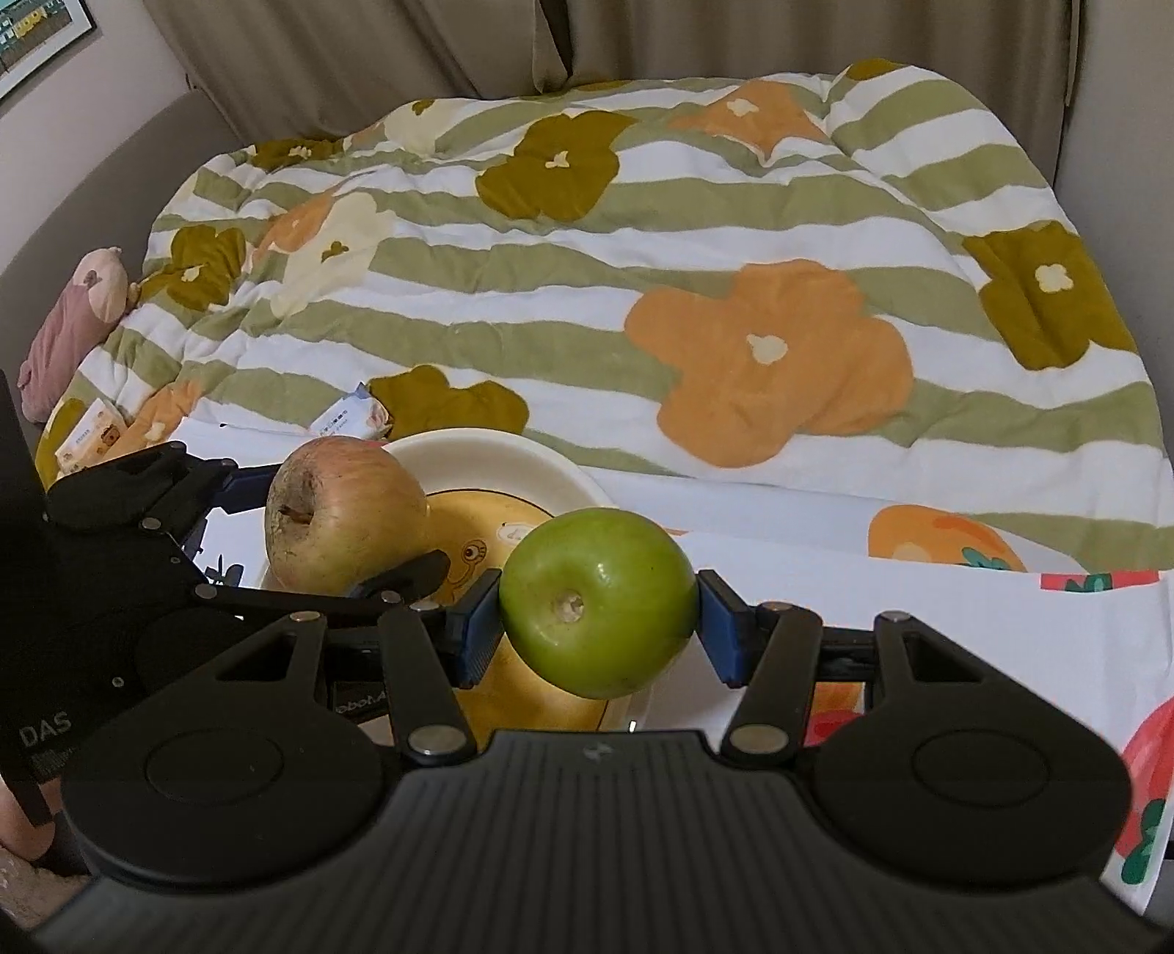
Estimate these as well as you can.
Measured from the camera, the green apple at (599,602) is 4 in away.
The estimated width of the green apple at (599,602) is 2 in.
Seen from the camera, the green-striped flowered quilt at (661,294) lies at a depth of 23 in.
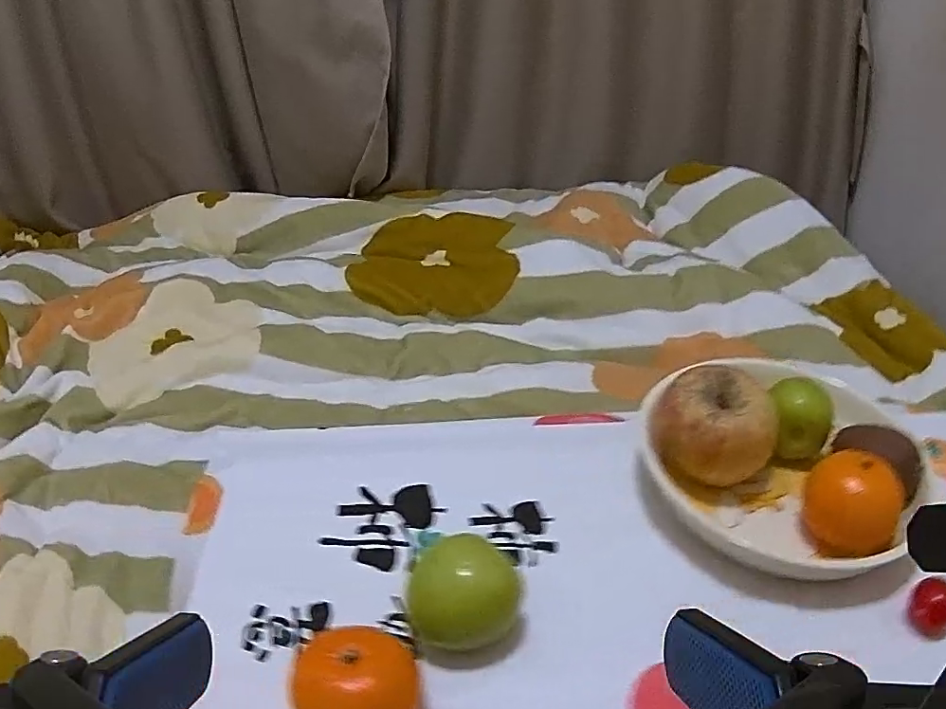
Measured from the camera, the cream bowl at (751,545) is 13 in away.
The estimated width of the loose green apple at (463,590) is 2 in.
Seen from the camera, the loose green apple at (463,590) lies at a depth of 12 in.
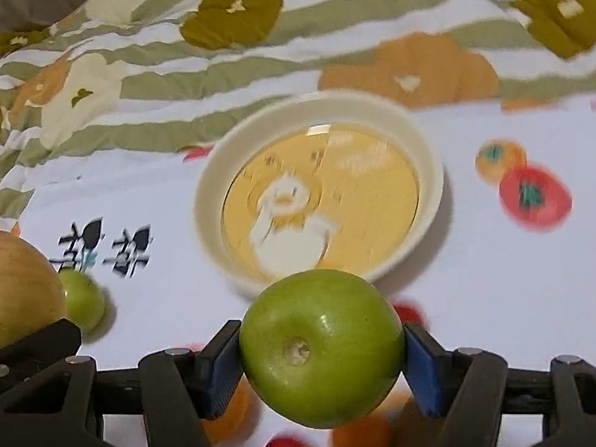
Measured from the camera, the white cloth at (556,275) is 12 in away.
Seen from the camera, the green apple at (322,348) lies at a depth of 4 in.
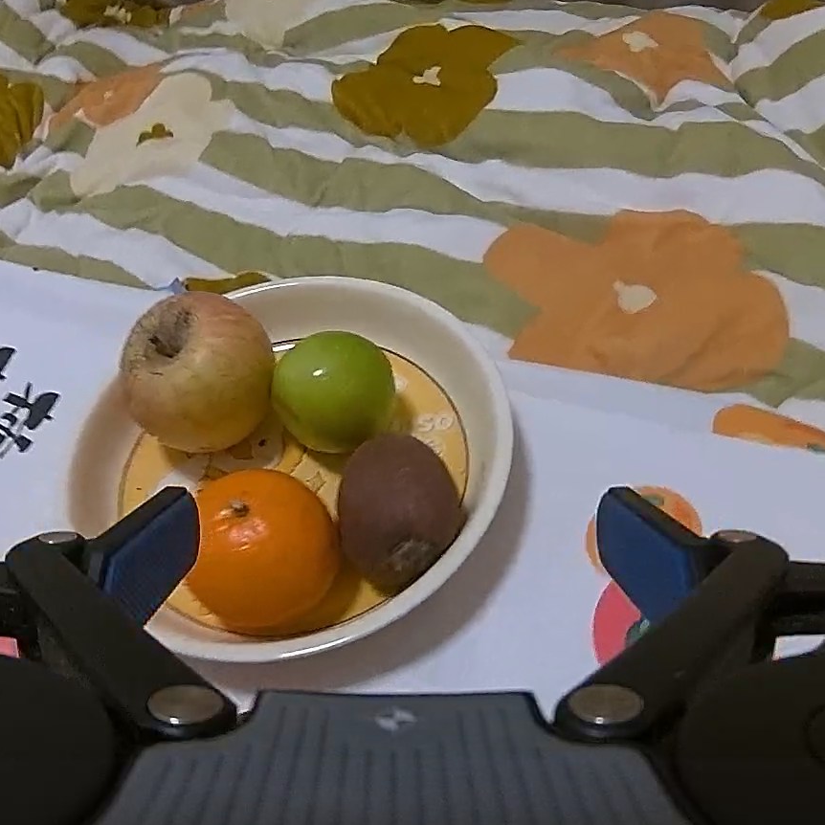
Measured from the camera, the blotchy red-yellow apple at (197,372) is 11 in away.
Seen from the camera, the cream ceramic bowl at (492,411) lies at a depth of 11 in.
